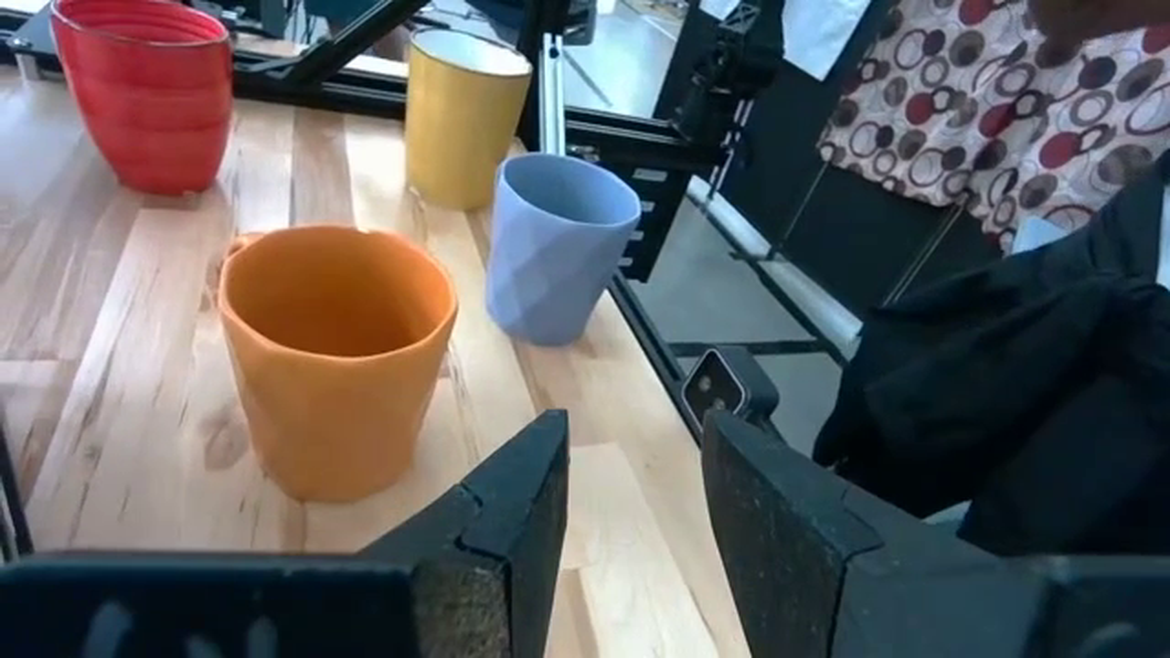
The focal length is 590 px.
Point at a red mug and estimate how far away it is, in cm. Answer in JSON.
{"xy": [143, 48], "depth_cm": 33.8}
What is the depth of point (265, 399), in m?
0.218
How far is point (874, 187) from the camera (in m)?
2.157
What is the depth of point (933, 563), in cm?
5.6
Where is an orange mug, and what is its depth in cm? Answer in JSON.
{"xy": [339, 307], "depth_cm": 27.6}
